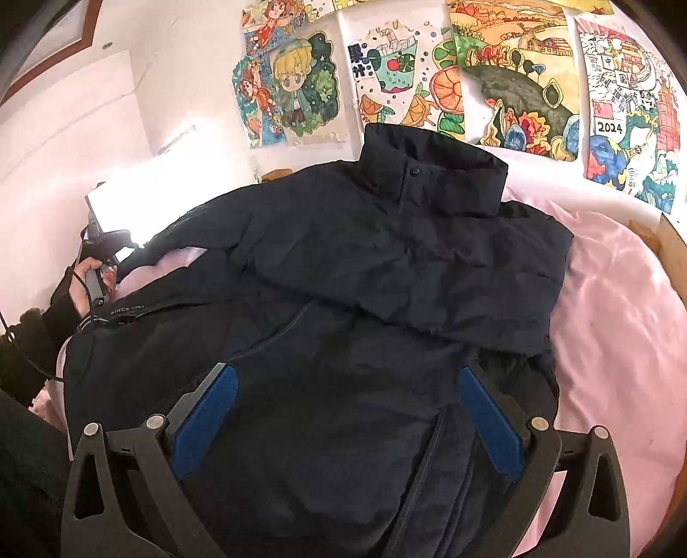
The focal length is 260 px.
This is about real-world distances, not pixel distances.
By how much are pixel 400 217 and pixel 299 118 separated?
54.4 centimetres

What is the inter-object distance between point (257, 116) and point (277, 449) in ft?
3.223

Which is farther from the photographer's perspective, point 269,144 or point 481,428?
point 269,144

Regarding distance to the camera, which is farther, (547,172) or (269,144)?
(269,144)

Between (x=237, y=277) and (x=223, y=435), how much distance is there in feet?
0.865

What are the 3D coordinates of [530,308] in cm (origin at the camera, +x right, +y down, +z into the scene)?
(19.1, 2.0, 22.7)

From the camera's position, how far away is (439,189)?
0.369m

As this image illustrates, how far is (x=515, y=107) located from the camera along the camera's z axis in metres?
0.342

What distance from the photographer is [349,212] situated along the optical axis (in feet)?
1.419

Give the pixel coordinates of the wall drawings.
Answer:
(506,73)

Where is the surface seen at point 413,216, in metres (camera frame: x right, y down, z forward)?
(0.104, -0.114, 0.391)

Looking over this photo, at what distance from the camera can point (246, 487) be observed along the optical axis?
0.120 meters

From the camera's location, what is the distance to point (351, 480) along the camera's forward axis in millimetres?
123

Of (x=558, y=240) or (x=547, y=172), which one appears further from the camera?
(x=547, y=172)

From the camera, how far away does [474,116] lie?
1.359 ft

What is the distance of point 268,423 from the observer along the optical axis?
6.43 inches

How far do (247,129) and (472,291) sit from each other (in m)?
0.978

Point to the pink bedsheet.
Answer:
[614, 300]

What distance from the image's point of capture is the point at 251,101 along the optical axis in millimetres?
717
